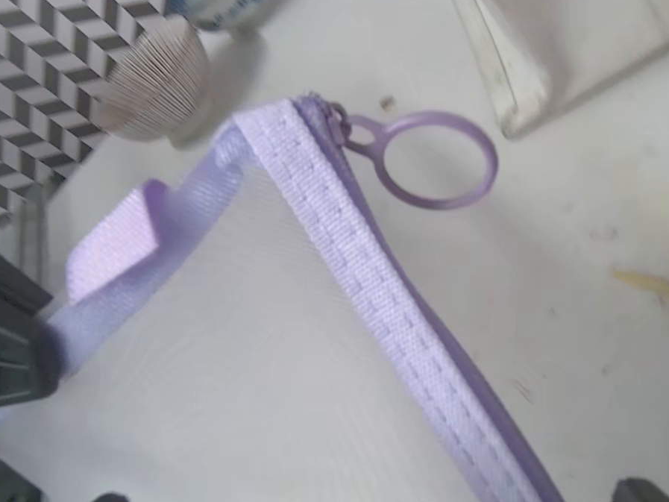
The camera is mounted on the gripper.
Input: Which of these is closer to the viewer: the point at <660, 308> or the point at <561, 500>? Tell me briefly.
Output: Going with the point at <561, 500>.
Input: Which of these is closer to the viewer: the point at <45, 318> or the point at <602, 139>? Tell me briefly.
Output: Going with the point at <45, 318>.
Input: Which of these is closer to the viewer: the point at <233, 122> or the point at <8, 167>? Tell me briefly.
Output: Going with the point at <233, 122>.
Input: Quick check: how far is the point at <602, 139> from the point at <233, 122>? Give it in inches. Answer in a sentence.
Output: It comes to 7.7 inches.
